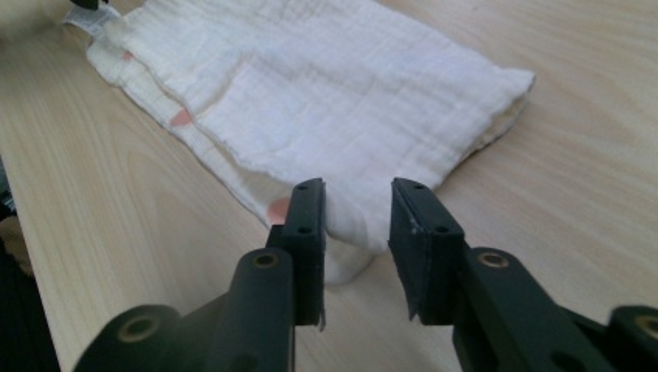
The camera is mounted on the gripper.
1. The cloth at <334, 86> vs the white label at <93, 19>, which is nearer the lens?
The cloth.
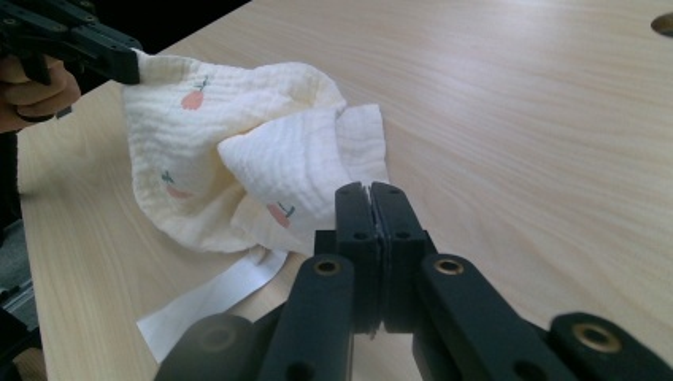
2. The point at <357, 169> vs the cloth at <238, 150>, which is nearer the lens?
The cloth at <238, 150>.
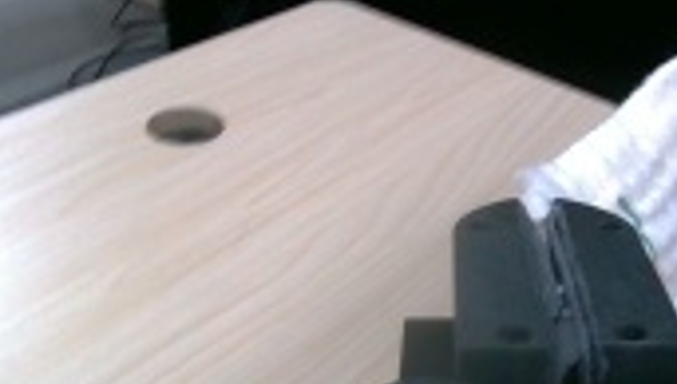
3. The point at <140, 235> vs the point at <132, 5>, which is nearer the lens?
The point at <140, 235>.
